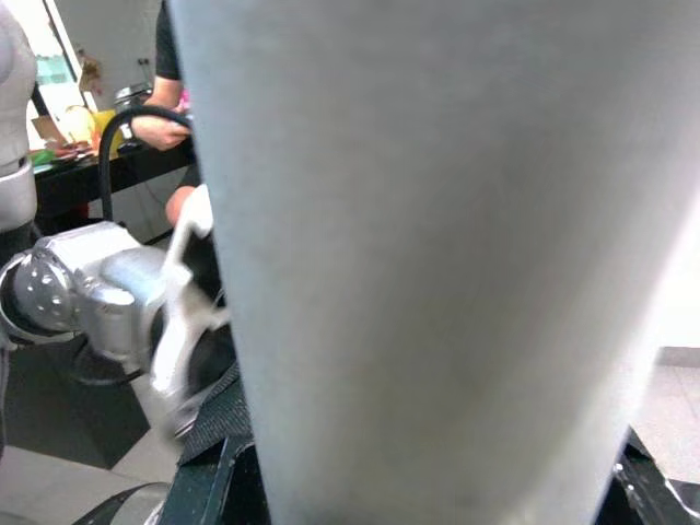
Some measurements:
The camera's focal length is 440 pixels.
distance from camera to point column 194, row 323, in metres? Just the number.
0.172
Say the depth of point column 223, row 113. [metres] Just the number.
0.052
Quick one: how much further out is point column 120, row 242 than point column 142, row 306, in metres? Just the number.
0.047
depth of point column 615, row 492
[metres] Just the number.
0.063
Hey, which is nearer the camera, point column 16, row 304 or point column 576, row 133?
point column 576, row 133
